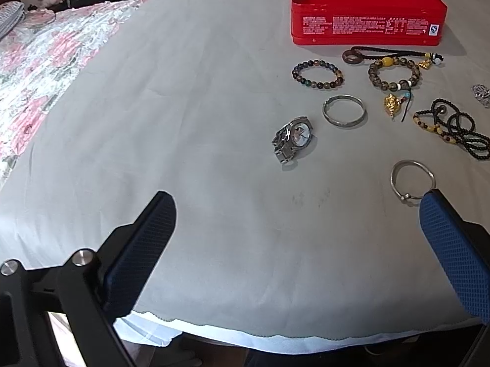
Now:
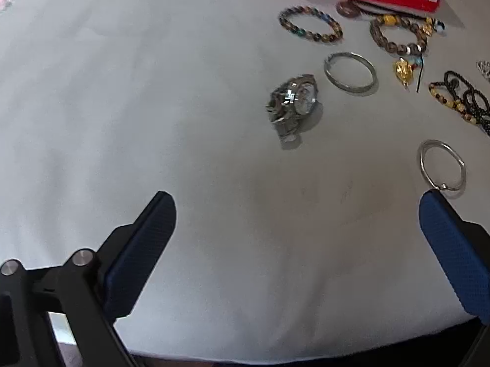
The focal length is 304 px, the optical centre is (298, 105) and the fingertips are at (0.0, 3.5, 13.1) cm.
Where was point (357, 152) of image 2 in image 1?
[339, 172]
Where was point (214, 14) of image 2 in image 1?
[242, 73]
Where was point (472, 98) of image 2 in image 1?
[457, 120]
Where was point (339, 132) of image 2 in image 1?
[327, 157]
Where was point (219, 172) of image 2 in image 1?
[237, 186]
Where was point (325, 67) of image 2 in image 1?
[324, 109]
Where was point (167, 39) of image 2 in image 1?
[207, 96]
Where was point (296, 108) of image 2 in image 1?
[293, 142]
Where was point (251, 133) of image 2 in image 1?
[261, 160]
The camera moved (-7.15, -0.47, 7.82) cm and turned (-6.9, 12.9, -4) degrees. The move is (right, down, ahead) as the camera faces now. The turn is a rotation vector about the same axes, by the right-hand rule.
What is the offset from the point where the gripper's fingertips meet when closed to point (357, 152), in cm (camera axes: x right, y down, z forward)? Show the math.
In image 1: (339, 172)
Lens distortion: small
With the camera's turn undone = (339, 172) rotated by (6.9, -12.9, 4) degrees = (267, 134)
Parallax in x = 267 - 357 = -90 px
Pixels from centre = 267 - 298 = -31 px
Depth = (focal length · move right - pixels from centre · move ahead) / parallax = (304 · (-7.15) - (-31) · 7.82) / (-90) = (-2173.6 - (-242.42)) / (-90) = -1931.18 / (-90) = 21.5 cm
Right of the camera ≈ 4.3 cm
Down from the camera ≈ 3.4 cm
Offset = (right, down, depth) - fingertips = (4.3, 3.4, 21.5) - (0.0, 3.5, 13.1) = (4.3, -0.1, 8.4) cm
Between the fingers? no
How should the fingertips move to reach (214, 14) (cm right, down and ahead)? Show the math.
In image 1: (242, 73)
Lens distortion: too large to triangulate
Depth by eye ≈ 29.0 cm
Right of the camera ≈ -8.5 cm
Down from the camera ≈ -9.2 cm
Offset = (right, down, depth) - fingertips = (-8.5, -9.2, 29.0) - (0.0, 3.5, 13.1) = (-8.5, -12.7, 15.9) cm
Between the fingers? no
